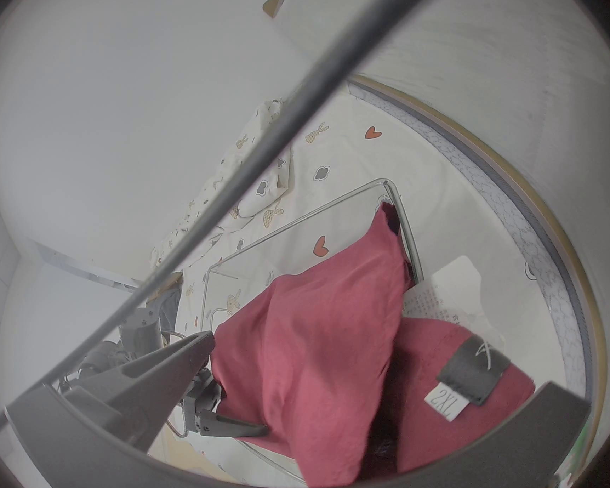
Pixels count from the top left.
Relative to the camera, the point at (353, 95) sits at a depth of 45.4 centimetres.
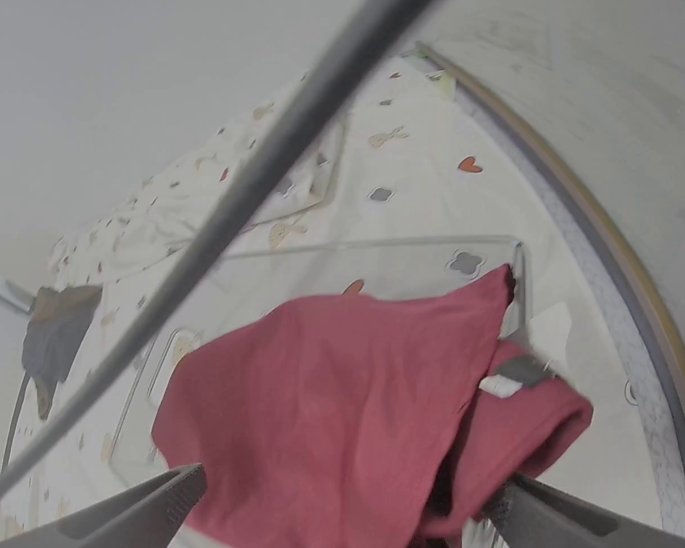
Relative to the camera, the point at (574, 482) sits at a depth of 16.1 centimetres.
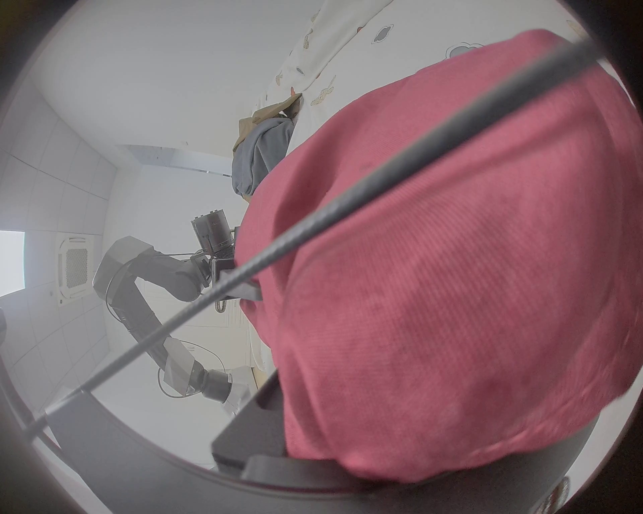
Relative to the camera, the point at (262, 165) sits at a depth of 43.6 centimetres.
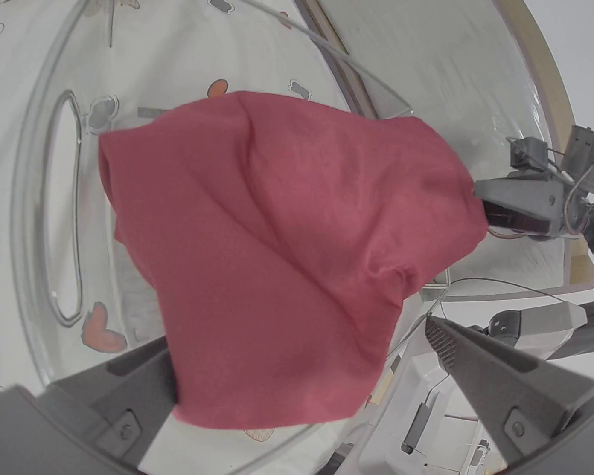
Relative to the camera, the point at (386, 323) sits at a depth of 13.5 centimetres.
